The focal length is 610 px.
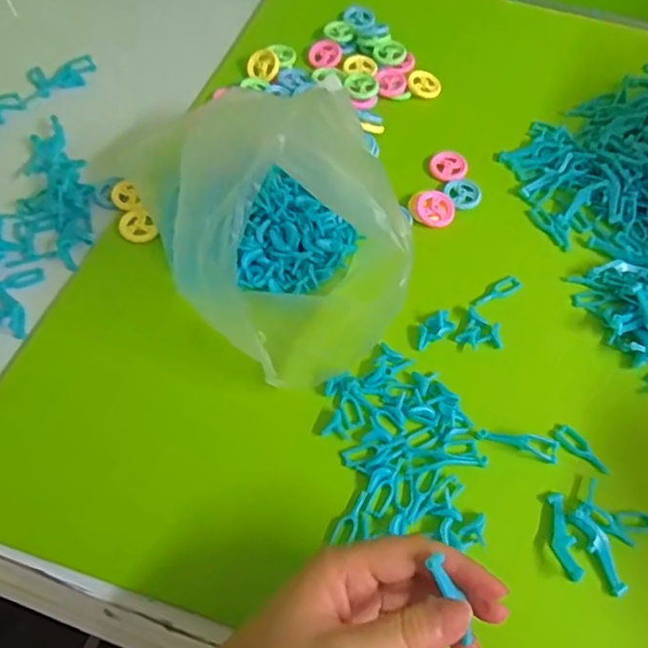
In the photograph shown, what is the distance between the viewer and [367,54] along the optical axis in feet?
1.803

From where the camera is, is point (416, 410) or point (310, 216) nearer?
point (416, 410)

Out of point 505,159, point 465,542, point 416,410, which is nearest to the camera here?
point 465,542

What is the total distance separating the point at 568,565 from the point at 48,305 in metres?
0.377

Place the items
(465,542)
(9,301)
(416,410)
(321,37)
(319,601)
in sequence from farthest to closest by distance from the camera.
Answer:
(321,37) > (9,301) > (416,410) > (465,542) > (319,601)

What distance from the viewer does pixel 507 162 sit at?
489 mm

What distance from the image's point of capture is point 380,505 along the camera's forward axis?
0.355m

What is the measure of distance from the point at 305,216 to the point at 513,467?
0.225 metres

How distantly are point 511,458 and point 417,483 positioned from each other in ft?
0.204

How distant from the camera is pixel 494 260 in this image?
0.446 metres

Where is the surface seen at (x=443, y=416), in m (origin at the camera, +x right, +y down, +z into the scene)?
(0.077, 0.059, 0.379)

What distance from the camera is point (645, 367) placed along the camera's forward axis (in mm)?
389

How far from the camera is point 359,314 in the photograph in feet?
1.274

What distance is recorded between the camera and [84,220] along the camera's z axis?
48.4cm

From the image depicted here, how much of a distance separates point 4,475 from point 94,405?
0.066 metres

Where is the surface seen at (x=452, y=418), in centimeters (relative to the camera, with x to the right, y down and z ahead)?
(8.2, 6.0, 37.5)

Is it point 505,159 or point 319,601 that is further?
point 505,159

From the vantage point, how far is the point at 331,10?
57.6 cm

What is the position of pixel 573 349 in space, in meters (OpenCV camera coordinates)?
(0.172, 0.018, 0.404)

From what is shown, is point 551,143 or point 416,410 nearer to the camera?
point 416,410

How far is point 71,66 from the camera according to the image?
21.81 inches

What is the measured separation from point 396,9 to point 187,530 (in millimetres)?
479

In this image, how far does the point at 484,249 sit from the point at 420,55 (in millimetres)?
206
